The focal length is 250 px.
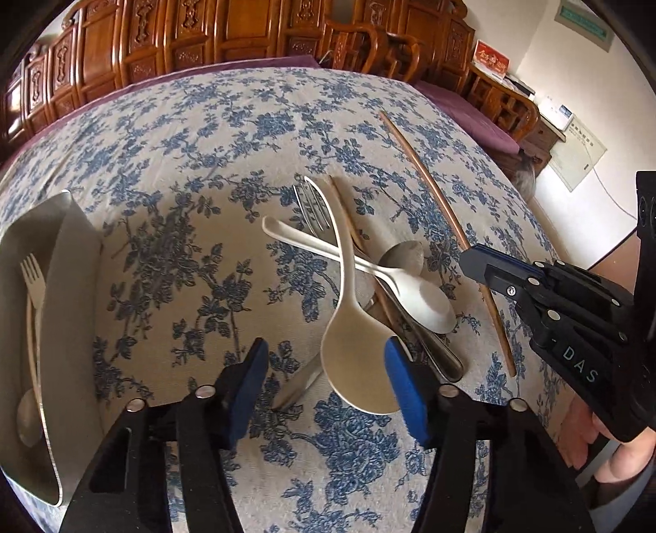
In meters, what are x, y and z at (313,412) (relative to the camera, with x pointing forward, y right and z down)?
(0.125, -0.007, 0.073)

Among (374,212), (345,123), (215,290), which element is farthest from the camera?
(345,123)

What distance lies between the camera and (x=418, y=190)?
23.2 centimetres

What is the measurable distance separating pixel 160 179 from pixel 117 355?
15.9 centimetres

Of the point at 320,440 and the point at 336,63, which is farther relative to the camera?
the point at 336,63

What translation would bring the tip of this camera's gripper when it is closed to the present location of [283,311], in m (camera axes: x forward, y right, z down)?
(0.019, -0.026, -0.015)

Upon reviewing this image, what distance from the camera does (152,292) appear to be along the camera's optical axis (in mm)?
137

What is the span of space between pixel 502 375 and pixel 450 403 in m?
0.135

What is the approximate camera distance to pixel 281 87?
0.312 m

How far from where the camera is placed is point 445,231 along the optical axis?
0.210 metres

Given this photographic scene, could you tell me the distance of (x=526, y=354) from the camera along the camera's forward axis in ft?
0.542

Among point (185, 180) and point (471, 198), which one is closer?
point (185, 180)

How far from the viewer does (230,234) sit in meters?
0.169

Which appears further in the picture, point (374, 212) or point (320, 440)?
point (374, 212)

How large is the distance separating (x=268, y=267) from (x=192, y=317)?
0.059 m

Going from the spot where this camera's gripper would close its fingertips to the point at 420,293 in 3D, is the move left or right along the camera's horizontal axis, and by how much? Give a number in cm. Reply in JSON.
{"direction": "right", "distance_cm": 5.7}

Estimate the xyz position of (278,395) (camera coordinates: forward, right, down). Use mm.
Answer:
(126, -27, 64)

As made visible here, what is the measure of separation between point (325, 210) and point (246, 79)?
0.350 meters

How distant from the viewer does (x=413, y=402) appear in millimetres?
75

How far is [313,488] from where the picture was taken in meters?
0.103

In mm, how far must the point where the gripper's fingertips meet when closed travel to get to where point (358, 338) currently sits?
17

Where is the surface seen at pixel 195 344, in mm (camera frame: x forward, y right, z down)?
(129, -77, 38)

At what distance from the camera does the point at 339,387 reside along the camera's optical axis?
109 millimetres

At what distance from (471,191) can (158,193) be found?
332 millimetres

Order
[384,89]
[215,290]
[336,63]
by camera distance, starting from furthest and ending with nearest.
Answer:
[336,63] > [384,89] > [215,290]

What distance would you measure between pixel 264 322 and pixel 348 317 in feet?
0.162

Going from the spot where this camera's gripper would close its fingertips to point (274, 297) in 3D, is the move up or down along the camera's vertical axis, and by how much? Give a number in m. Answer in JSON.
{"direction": "up", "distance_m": 0.024}
